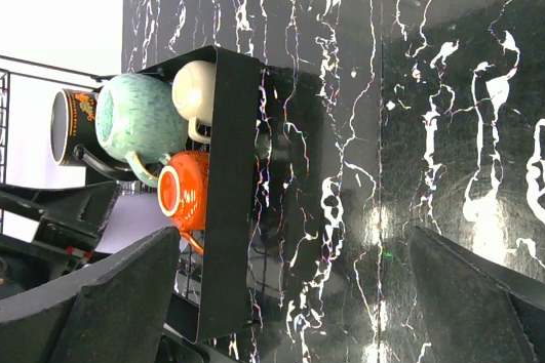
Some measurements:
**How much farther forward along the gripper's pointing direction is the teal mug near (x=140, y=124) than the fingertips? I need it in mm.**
In the pointing direction, the distance still to close between the jaws and the teal mug near (x=140, y=124) is 256 mm.

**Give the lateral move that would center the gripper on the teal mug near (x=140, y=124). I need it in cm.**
The TCP must translate sideways to align with the teal mug near (x=140, y=124), by 17.1 cm left.

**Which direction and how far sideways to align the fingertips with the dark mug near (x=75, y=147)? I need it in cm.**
The side-to-side move that centers the gripper on the dark mug near (x=75, y=147) is 27.4 cm left.

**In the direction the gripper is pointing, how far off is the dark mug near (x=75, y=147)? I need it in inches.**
The along-axis distance from the fingertips to the dark mug near (x=75, y=147) works out to 10.9 in.

